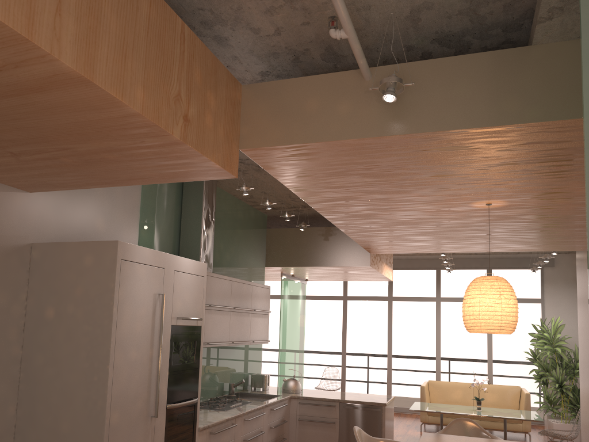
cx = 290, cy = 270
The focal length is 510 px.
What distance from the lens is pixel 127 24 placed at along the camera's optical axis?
2.02m

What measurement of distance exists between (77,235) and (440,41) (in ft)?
9.51

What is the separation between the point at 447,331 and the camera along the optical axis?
35.2 ft

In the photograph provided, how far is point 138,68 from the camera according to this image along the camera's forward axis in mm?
2095

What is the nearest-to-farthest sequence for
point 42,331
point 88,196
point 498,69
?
1. point 498,69
2. point 42,331
3. point 88,196

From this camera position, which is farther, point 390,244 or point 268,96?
point 390,244

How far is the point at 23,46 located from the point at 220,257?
4.56 meters

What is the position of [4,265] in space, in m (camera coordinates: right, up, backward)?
(-1.87, 0.03, -3.31)

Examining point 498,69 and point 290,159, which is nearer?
point 498,69

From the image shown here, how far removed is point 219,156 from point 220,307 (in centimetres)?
270

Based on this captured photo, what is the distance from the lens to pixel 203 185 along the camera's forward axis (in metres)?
5.20

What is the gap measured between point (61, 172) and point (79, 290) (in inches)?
30.9

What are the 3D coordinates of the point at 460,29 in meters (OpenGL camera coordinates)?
(0.92, 1.31, -2.76)

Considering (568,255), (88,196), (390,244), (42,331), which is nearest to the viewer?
(42,331)

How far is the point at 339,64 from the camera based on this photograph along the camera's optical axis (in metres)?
3.17

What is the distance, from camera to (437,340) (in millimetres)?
10781

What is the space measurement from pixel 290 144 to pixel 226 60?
0.75 meters

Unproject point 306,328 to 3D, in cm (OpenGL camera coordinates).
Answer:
(36, -134, -1177)

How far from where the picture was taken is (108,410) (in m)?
3.19

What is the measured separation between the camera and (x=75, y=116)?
2159 mm

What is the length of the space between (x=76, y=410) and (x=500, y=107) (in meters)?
3.04

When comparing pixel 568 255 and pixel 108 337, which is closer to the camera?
pixel 108 337

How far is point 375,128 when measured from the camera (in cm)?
274
